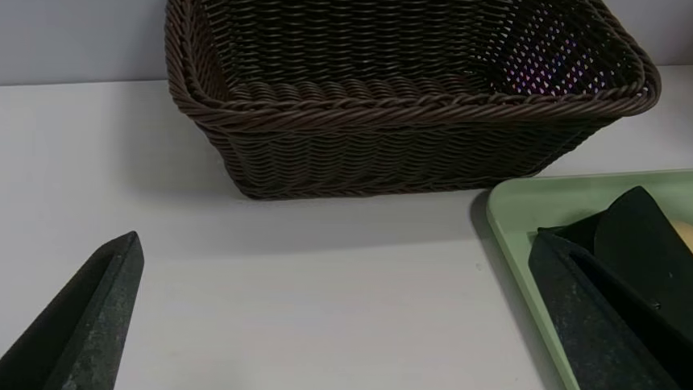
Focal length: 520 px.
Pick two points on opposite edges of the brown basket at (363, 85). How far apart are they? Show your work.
True size ≈ 28.4 cm
Opposite edges: (170, 87), (659, 87)
Size in pixels = 659 - 170 = 489 px
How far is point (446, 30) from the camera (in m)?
0.44
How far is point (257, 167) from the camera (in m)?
0.33
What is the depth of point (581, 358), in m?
0.10
